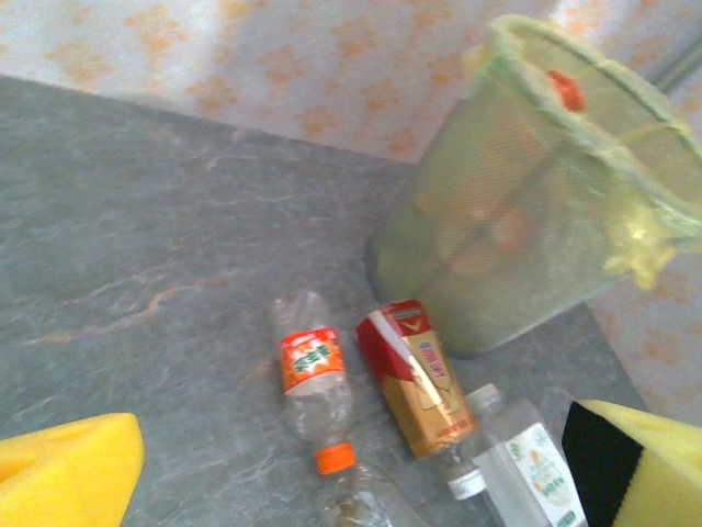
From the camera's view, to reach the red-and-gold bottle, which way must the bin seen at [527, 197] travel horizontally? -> left
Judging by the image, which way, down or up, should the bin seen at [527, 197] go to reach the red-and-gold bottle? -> down
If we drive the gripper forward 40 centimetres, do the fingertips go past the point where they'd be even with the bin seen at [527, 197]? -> yes
